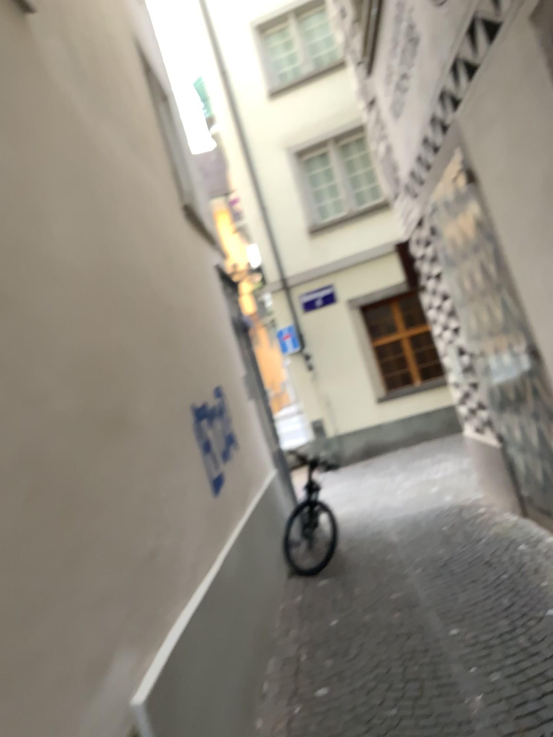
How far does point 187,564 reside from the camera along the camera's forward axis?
291 cm

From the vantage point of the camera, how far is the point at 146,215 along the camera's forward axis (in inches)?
175

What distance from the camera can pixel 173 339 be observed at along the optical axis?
159 inches

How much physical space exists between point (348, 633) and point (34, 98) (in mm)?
3405

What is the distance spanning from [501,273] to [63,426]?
297cm

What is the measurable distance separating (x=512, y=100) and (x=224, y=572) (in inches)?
111

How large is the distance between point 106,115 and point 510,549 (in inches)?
165

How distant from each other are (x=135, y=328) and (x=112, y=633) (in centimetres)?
167

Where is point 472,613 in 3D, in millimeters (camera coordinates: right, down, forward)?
(1167, 1479, 3744)

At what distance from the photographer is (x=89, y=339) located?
2.44 m

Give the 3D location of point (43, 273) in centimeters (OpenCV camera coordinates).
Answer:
(-81, -32, 216)

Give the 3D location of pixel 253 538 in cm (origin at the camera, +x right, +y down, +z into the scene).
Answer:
(-18, 130, 472)

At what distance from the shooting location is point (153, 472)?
9.12 ft

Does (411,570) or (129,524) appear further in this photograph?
(411,570)

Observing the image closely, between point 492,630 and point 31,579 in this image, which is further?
point 492,630

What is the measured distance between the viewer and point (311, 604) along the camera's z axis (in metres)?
4.62

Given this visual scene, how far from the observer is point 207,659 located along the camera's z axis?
262 cm

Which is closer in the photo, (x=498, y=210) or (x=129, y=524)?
(x=129, y=524)

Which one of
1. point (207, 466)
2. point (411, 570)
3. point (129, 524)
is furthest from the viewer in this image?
point (411, 570)

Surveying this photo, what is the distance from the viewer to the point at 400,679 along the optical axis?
3.16 metres

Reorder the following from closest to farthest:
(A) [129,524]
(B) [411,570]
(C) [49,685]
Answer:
1. (C) [49,685]
2. (A) [129,524]
3. (B) [411,570]

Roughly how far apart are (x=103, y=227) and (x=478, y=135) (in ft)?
6.87

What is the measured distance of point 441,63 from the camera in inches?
147
